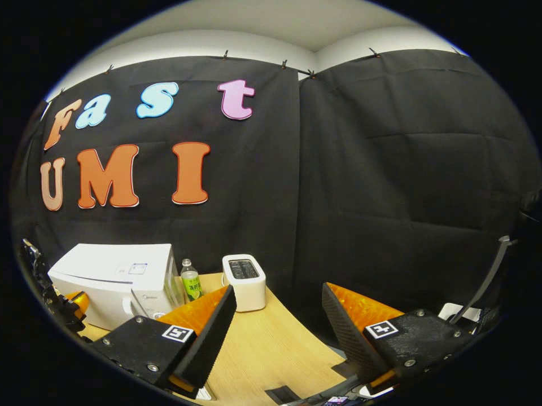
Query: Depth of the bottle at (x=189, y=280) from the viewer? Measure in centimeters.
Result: 50.5 centimeters
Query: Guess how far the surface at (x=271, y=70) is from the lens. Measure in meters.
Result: 0.820 meters
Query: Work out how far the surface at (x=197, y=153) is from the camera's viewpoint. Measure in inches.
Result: 28.9 inches
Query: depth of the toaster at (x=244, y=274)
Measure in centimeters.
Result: 55.5 centimeters
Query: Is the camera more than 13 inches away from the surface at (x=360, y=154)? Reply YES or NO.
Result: YES
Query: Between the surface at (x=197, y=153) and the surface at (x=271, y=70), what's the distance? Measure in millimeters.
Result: 746 millimeters
